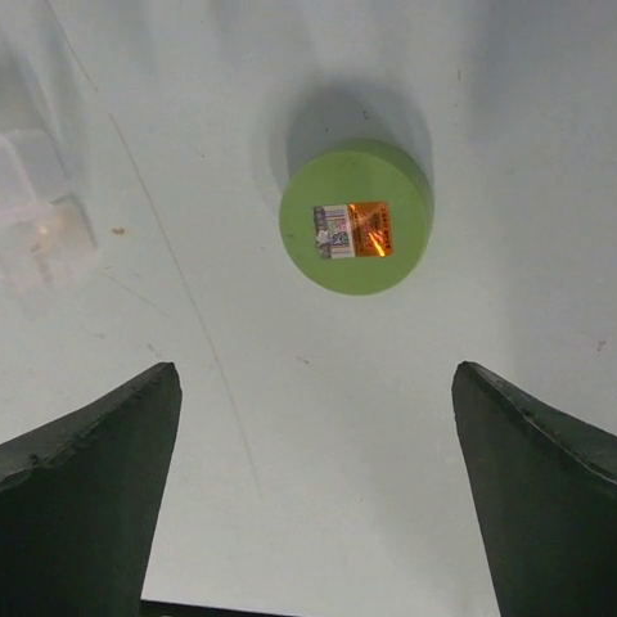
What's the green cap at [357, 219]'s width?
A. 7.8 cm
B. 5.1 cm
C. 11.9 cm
B.

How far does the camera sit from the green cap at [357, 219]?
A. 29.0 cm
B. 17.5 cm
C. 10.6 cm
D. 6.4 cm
B.

